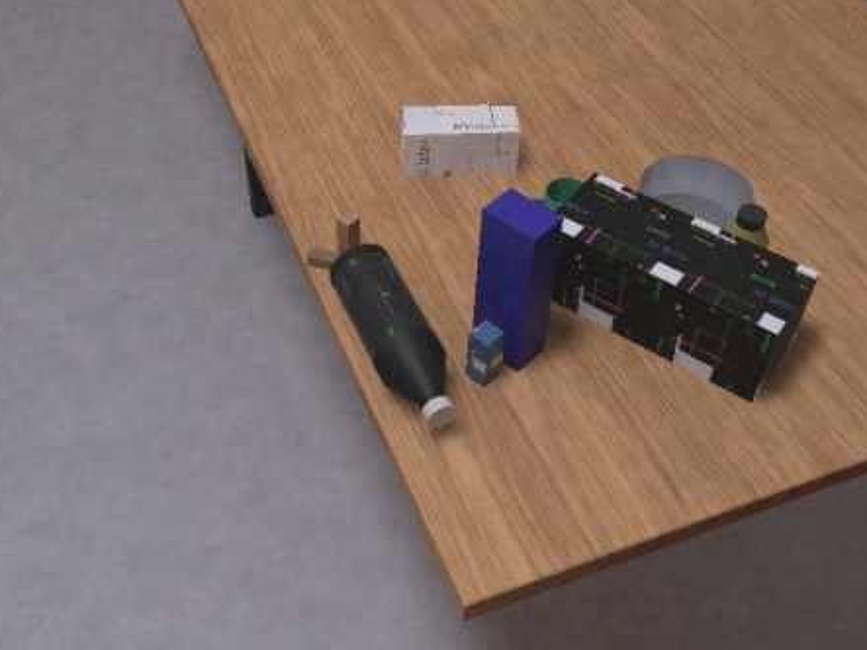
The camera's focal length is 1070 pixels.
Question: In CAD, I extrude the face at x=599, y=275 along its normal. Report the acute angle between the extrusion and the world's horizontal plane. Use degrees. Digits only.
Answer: 0

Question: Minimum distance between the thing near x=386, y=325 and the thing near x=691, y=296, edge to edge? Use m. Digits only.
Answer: 0.143

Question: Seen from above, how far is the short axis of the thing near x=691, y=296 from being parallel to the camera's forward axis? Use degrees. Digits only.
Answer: 36

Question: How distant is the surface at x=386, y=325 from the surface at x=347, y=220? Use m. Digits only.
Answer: 0.176

